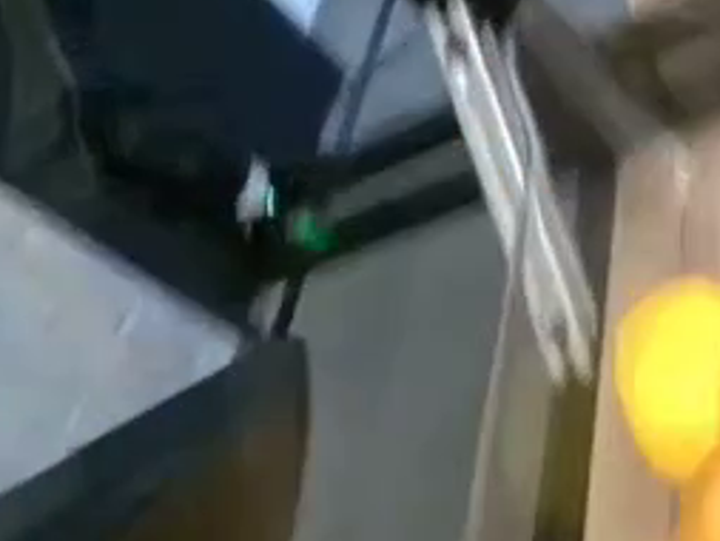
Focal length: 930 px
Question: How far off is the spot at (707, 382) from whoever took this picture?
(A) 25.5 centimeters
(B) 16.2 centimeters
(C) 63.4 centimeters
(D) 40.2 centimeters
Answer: (A)

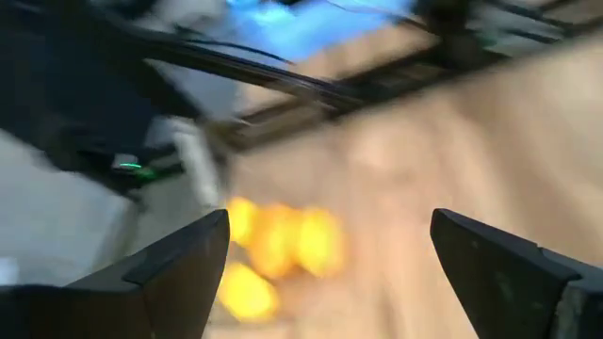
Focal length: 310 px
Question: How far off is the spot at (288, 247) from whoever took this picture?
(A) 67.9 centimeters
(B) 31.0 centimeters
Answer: (B)

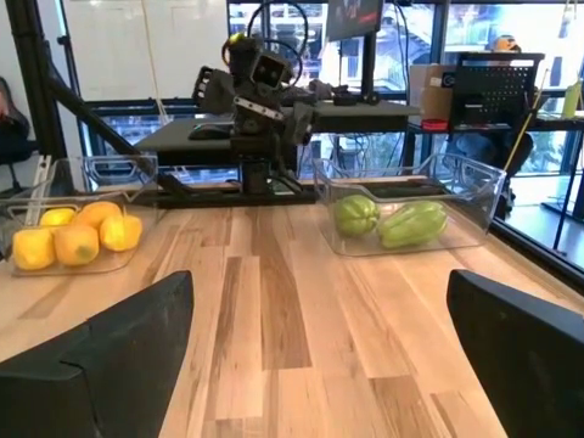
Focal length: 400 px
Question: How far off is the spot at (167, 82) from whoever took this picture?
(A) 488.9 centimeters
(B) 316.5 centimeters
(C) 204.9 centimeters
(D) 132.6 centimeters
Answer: (B)

